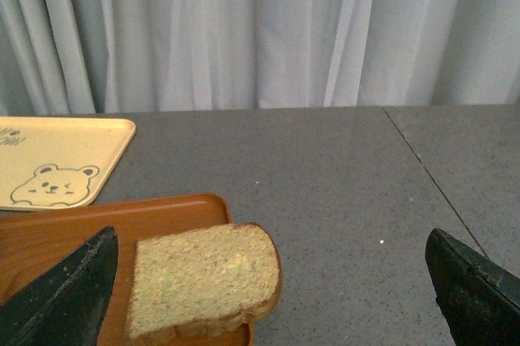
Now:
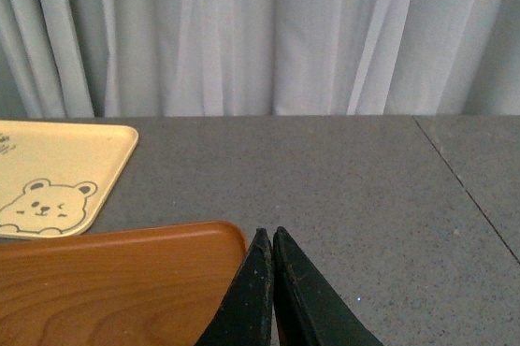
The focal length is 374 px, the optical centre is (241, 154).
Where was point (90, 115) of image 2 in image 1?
[91, 111]
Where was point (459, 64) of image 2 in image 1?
[422, 60]
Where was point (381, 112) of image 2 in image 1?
[354, 104]
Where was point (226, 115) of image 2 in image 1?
[215, 109]
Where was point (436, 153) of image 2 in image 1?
[401, 138]
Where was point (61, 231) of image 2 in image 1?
[68, 204]
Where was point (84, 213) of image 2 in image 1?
[88, 190]
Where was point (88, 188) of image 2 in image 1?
[91, 170]
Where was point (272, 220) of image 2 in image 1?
[252, 192]
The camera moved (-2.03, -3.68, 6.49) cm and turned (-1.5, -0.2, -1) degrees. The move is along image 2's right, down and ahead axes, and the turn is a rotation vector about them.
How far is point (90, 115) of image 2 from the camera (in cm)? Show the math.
Match in image 1: (91, 111)
Lens distortion: small
Corrected for the turn = (91, 111) rotated by (1.5, 0.2, 1) degrees = (93, 99)
Shift in y = 99 − 115 = -16 px
Pixels from centre = 99 − 154 = -55 px
Depth = (focal length × move down − pixels from centre × move ahead) / shift = (374 × (-3.68) − (-55) × 6.49) / (-16) = (-1376.32 − (-356.95)) / (-16) = -1019.37 / (-16) = 63.7 cm
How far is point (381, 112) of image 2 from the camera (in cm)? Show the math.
Match in image 1: (354, 104)
Lens distortion: small
Corrected for the turn = (354, 104) rotated by (1.5, 0.2, 1) degrees = (357, 96)
Shift in x = 357 − 381 = -24 px
Pixels from centre = 357 − 241 = 116 px
Depth = (focal length × move right − pixels from centre × move ahead) / shift = (374 × (-2.03) − 116 × 6.49) / (-24) = (-759.22 − 752.84) / (-24) = -1512.06 / (-24) = 63.0 cm
